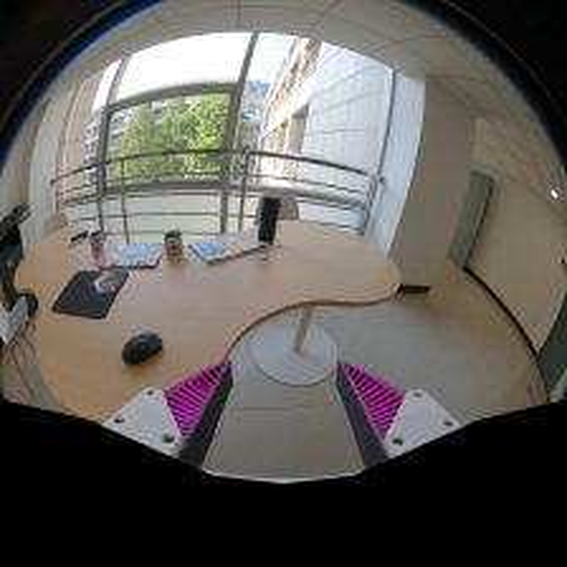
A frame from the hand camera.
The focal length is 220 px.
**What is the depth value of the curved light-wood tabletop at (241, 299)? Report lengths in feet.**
2.1 feet or so.

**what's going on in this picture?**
a fisheye view from a gripper with magenta-ribbed fingers shows a curvy wooden table with a mouse, a mouse pad and some other items on it, in front of a big window.

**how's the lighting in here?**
bright, mostly daylight

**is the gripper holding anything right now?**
no, there's nothing between its fingers.

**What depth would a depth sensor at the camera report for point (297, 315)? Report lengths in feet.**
Around 5.6 feet.

